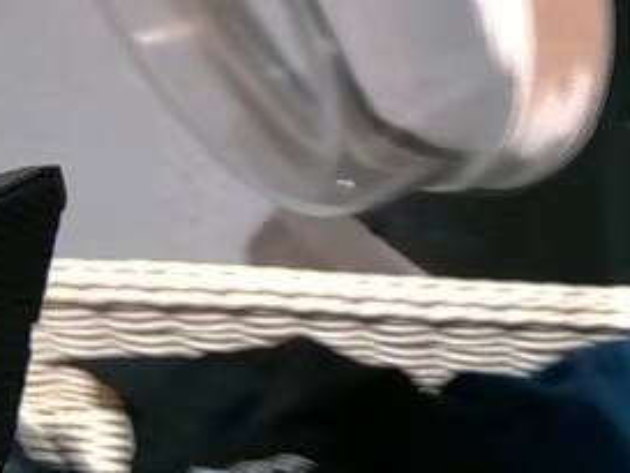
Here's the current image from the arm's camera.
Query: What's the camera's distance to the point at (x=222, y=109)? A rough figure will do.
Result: 16 in, roughly.
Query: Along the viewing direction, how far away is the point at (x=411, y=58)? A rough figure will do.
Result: 13 in.
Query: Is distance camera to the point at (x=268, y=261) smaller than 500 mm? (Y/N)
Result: N
